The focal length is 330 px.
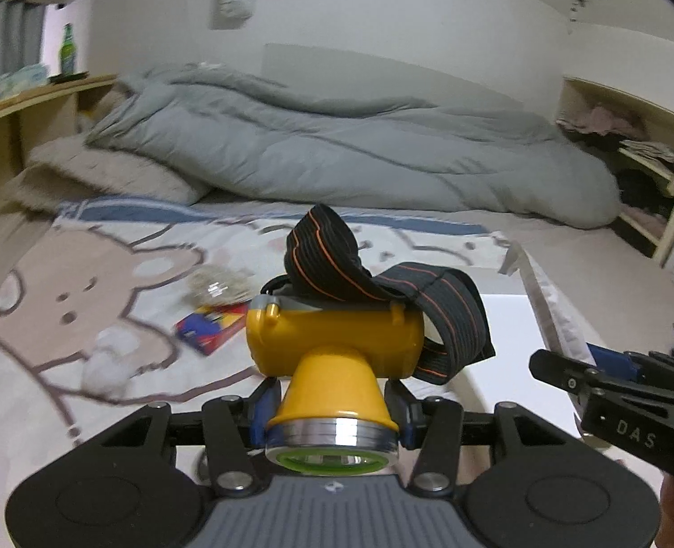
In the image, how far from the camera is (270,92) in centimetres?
88.3

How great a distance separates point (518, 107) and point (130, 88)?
152.2 cm

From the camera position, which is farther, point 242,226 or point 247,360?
point 242,226

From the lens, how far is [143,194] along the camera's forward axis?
1.909ft

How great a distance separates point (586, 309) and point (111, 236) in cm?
95.1

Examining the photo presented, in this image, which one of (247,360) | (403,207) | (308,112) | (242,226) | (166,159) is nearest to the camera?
(247,360)

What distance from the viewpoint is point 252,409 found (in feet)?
0.331

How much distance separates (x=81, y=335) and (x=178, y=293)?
15.4cm

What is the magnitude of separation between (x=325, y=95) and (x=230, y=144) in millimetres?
451

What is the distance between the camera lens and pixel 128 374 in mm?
288

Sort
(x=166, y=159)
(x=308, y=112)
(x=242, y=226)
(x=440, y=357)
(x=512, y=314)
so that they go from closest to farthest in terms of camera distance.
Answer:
(x=440, y=357) < (x=512, y=314) < (x=242, y=226) < (x=166, y=159) < (x=308, y=112)

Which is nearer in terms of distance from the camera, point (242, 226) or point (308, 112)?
point (242, 226)

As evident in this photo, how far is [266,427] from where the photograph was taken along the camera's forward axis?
0.099 m

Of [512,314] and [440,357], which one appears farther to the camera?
[512,314]

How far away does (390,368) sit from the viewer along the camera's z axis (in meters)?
0.130

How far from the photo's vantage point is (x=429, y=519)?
4.5 cm

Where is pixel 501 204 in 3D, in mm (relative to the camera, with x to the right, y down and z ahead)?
(500, -221, 916)

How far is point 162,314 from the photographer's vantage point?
15.67 inches

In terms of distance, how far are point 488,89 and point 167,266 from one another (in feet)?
4.703

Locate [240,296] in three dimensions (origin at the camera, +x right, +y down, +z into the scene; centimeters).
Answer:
(-12.2, 2.7, 41.0)

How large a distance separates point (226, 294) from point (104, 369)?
17.7cm

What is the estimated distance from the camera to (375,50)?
1074 mm

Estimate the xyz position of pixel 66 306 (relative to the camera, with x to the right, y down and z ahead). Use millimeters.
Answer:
(-378, 35, 353)
